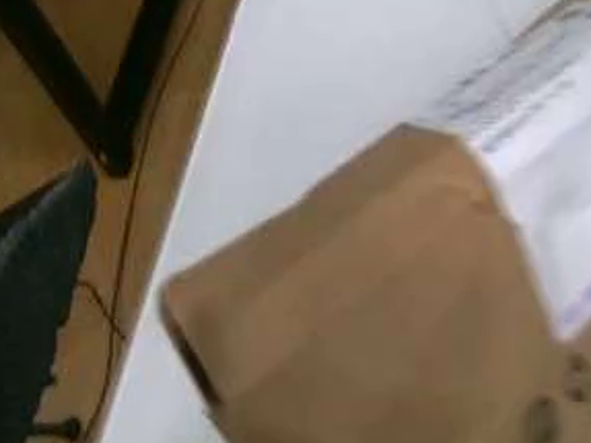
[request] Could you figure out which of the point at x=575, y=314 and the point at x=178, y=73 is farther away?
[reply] the point at x=178, y=73
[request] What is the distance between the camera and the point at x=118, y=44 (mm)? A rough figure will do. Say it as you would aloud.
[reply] one thousand six hundred nineteen millimetres
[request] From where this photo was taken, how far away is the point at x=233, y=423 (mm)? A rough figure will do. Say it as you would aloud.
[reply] one hundred forty-six millimetres
